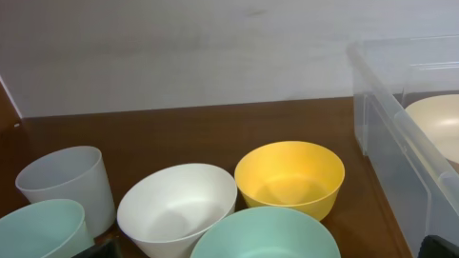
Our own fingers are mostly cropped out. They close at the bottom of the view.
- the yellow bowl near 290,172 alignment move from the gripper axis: 21 millimetres to the right, 135 millimetres down.
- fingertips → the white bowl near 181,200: 293 millimetres.
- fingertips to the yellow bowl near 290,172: 303 millimetres.
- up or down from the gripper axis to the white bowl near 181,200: Down.
